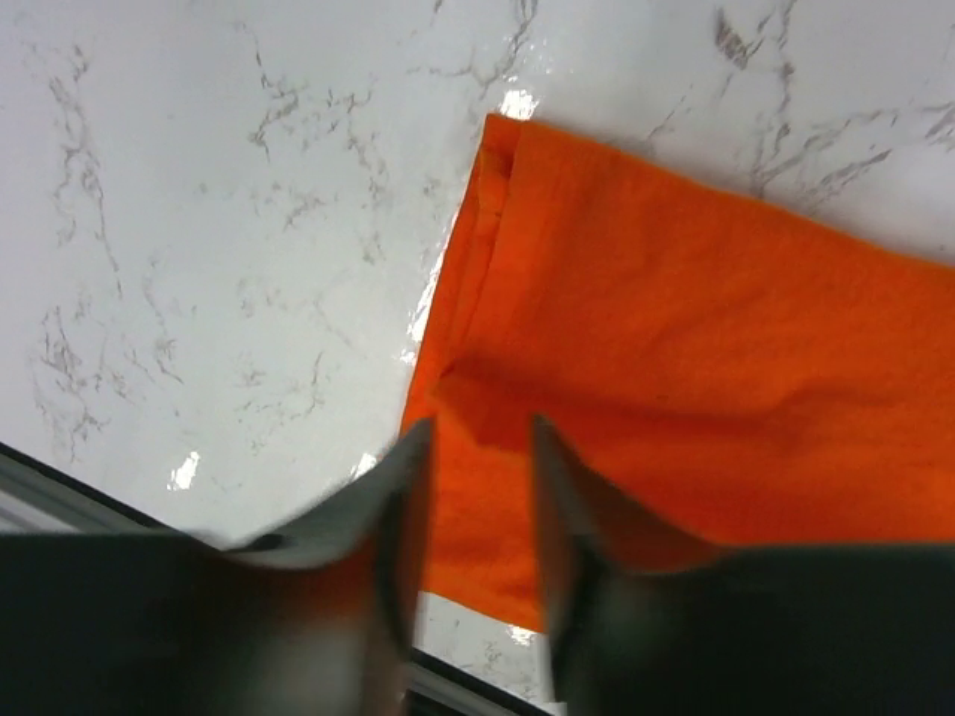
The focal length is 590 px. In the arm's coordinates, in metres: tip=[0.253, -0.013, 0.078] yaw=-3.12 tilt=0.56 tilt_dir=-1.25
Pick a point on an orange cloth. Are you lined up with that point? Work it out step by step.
Orange cloth: at (743, 361)
Spot straight below the gripper: (513, 353)
Gap right in the picture ~ 0.079 m
Gap up in the picture ~ 0.000 m
Picture right, in the arm's axes = (cos(yaw), sin(yaw)) = (cos(-3.12), sin(-3.12)) = (-1.000, -0.022)
Picture up, in the arm's axes = (-sin(yaw), cos(yaw)) = (0.022, -1.000)
Move = gap right * picture right + gap up * picture up = 0.079 * (-1.000, -0.022) + 0.000 * (0.022, -1.000) = (-0.079, -0.002) m
Goal = tip + move = (0.253, -0.013) + (-0.079, -0.002) = (0.174, -0.015) m
Distance to move = sqrt((-0.079)**2 + (-0.002)**2) = 0.079 m
Lined up (within 0.02 m)? 0.079 >= 0.02, so no
